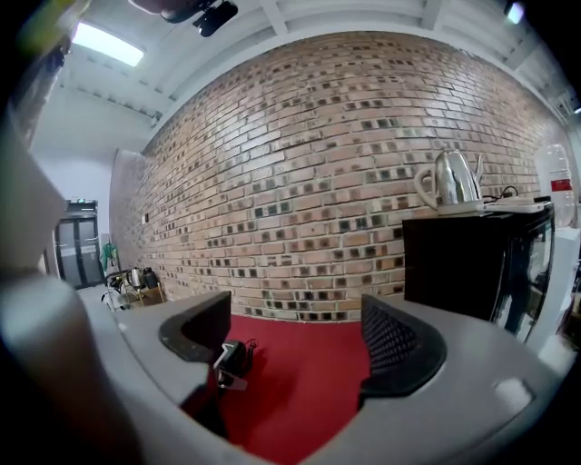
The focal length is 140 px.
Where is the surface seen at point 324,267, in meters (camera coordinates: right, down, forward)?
(0.139, 0.156, 0.566)

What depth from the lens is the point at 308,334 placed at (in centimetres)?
36.4

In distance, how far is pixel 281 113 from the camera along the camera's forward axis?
570mm

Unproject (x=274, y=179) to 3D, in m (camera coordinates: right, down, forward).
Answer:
(-0.080, -0.237, 0.605)

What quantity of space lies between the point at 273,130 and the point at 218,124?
444 mm

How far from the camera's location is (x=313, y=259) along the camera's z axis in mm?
578

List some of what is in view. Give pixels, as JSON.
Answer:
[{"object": "ceiling lamp", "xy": [108, 43]}]

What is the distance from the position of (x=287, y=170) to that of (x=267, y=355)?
0.678 meters

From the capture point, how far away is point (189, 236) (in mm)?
826

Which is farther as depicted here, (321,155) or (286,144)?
(286,144)

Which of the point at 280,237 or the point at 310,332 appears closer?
the point at 310,332

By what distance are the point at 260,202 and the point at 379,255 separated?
22.48 inches

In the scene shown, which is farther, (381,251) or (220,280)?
(220,280)

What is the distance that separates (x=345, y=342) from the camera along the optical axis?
303 millimetres

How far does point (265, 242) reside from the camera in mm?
640

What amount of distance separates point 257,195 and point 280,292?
486mm

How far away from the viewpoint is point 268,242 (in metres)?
0.637

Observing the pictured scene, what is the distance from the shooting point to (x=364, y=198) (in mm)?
499
